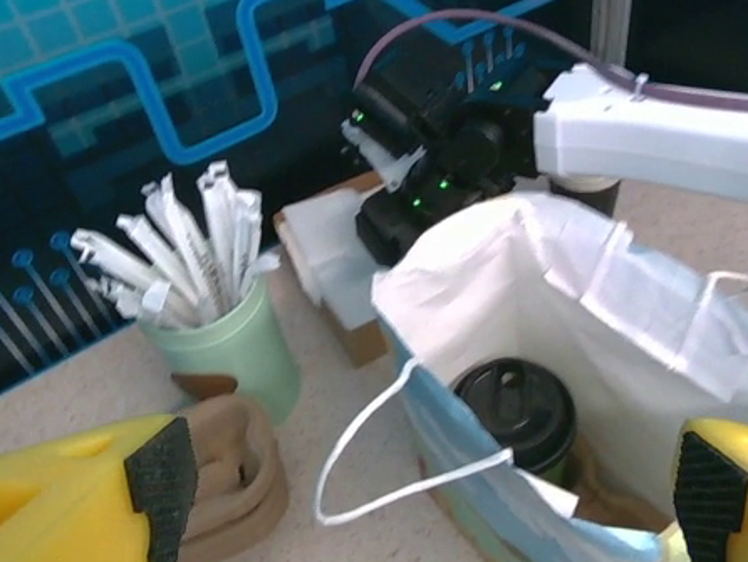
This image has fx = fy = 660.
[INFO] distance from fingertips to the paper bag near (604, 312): 31.8 centimetres.
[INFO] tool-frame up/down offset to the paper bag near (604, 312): Down 15.9 centimetres.
